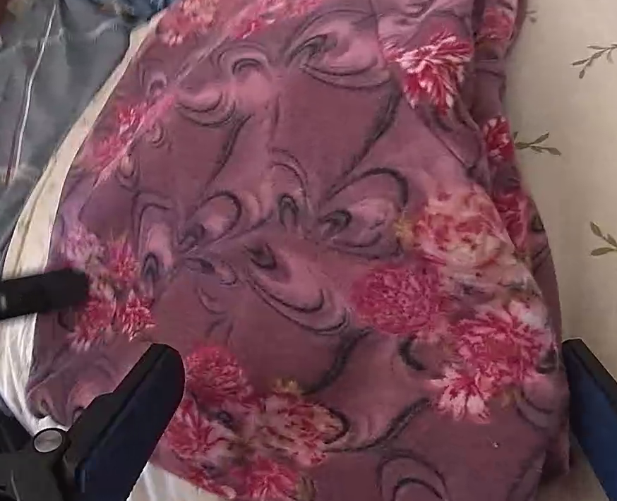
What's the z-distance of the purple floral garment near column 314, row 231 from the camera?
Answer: about 0.114 m
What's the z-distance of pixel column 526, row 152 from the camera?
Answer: about 0.130 m
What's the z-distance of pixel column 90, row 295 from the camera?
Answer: about 0.161 m
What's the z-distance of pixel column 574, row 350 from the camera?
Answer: about 0.085 m
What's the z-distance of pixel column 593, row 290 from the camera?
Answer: about 0.101 m
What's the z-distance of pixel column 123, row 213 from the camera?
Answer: about 0.158 m
